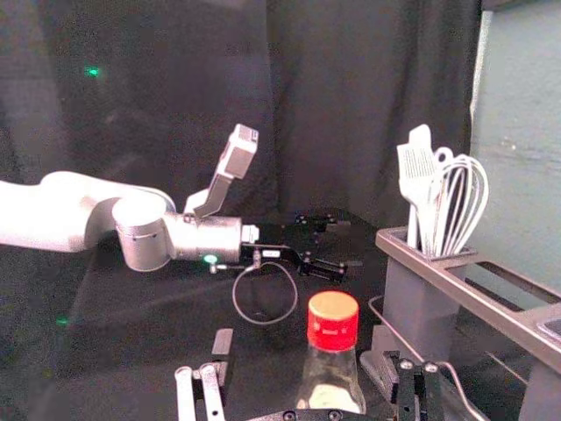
Input: Find the distance between the surface at (516, 231) and the camera.
A) 68.8 inches
B) 46.1 inches
C) 30.9 inches
D) 102.5 inches
Output: C) 30.9 inches
Input: What's the distance to the surface at (198, 310) from the camera position?
A) 18.9 inches
B) 36.7 inches
C) 9.8 inches
Output: A) 18.9 inches
Input: Report the depth value at the surface at (44, 174).
A) 29.3 inches
B) 15.5 inches
Output: A) 29.3 inches
